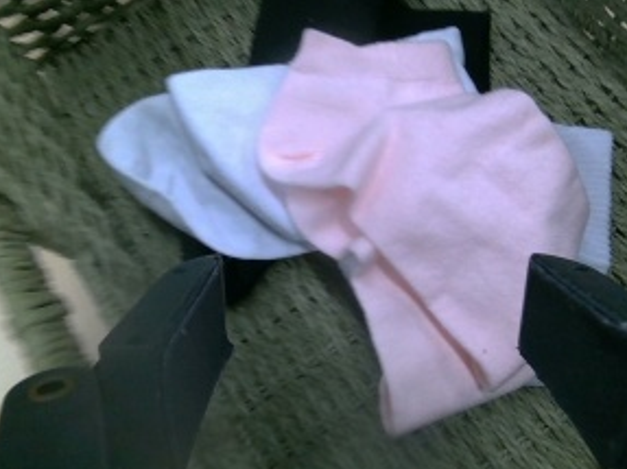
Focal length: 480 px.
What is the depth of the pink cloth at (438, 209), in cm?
19.1
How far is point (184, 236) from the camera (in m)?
0.215
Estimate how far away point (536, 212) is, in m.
0.170
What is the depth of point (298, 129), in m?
0.197
